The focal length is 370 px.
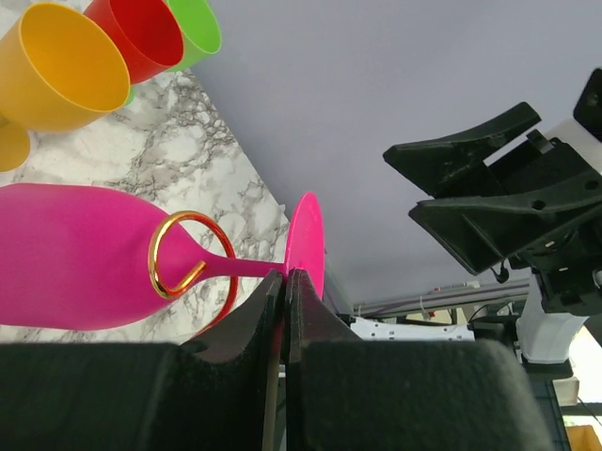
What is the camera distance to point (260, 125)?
732 mm

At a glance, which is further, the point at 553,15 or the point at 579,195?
the point at 553,15

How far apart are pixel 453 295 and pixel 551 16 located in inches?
23.04

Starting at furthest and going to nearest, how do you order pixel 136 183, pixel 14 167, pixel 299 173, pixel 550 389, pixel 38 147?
1. pixel 550 389
2. pixel 299 173
3. pixel 136 183
4. pixel 38 147
5. pixel 14 167

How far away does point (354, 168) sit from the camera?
741 mm

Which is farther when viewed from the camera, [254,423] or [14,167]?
[14,167]

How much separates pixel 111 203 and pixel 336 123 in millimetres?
561

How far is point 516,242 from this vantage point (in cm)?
25.6

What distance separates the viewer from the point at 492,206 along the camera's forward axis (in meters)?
0.237

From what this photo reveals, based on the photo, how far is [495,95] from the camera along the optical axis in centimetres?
58.5

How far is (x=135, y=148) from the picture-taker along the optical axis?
0.508 meters

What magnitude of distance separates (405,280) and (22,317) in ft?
2.730

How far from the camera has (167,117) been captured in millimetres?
576

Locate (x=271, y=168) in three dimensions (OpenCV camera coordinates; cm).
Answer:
(-7.1, -13.3, 79.2)

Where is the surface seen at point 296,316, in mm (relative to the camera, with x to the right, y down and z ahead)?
(-2, 22, 94)

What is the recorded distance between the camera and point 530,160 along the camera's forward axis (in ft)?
0.936

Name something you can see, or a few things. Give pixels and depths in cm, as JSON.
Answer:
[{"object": "gold hook", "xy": [154, 254], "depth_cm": 16.2}]

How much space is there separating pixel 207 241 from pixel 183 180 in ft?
0.335
